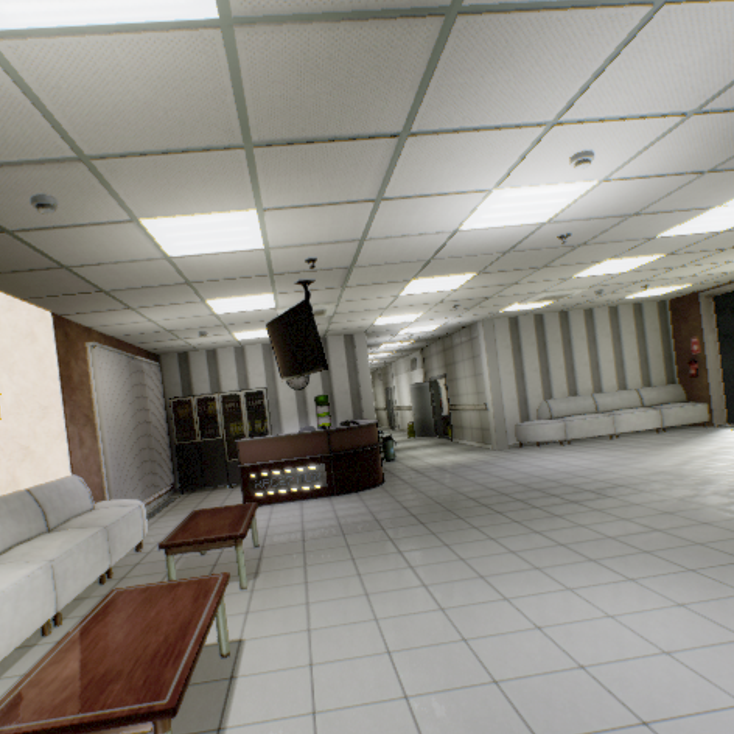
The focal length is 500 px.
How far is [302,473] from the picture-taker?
853cm

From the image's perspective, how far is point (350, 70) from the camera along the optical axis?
8.75ft

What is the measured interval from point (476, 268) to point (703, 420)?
8.86m

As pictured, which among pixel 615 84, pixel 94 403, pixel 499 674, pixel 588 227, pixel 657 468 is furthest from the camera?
pixel 657 468

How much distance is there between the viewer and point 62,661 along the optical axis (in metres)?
2.21

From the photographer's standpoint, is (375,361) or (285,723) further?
(375,361)

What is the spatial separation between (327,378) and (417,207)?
7833mm

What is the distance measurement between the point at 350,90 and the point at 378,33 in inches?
16.4

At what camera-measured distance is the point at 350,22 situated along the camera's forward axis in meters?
2.35

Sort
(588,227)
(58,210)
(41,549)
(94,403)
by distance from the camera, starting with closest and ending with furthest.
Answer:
1. (58,210)
2. (41,549)
3. (588,227)
4. (94,403)

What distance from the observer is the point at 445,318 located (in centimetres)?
1170

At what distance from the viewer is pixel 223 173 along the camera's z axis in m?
3.50

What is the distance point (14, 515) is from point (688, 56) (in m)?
6.29

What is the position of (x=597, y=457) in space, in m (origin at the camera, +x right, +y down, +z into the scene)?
(4.40, 1.80, 9.75)

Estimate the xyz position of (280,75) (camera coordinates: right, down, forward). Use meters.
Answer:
(-0.45, -1.45, 2.61)

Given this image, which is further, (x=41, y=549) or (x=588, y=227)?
(x=588, y=227)

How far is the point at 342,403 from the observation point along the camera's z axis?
12.2 m

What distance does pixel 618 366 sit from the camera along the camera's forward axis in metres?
13.3

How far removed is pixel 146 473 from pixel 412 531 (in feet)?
19.1

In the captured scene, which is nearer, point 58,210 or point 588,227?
point 58,210

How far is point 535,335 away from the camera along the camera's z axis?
42.7ft

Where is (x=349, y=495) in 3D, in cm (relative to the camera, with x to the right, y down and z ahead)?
(-34, 230, 862)

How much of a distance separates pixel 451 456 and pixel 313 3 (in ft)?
36.4
